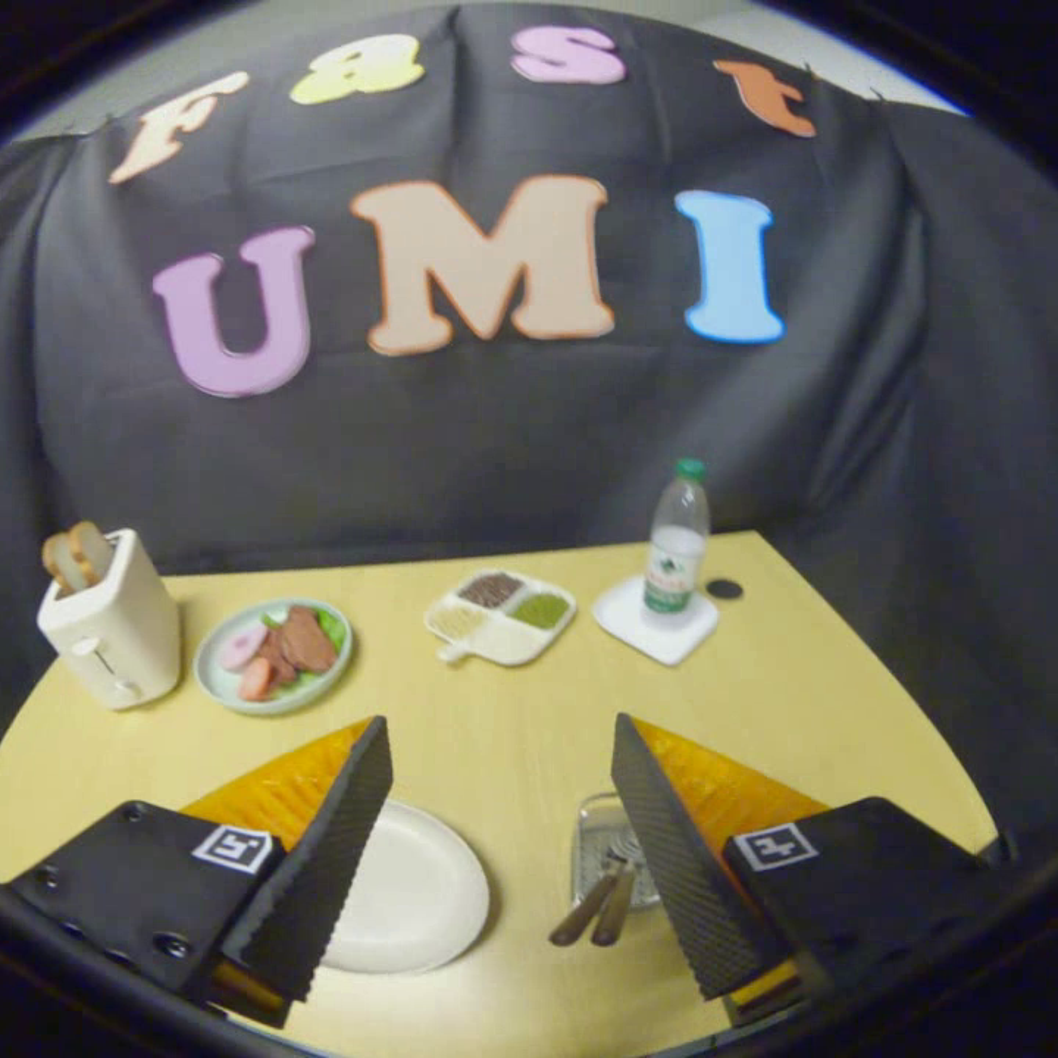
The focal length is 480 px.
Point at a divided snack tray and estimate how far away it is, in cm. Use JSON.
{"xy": [476, 626], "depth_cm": 57.5}
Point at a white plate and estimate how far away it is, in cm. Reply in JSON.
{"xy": [418, 898], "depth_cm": 26.0}
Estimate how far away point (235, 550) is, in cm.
81.6
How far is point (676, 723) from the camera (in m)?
0.435
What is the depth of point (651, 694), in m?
0.479
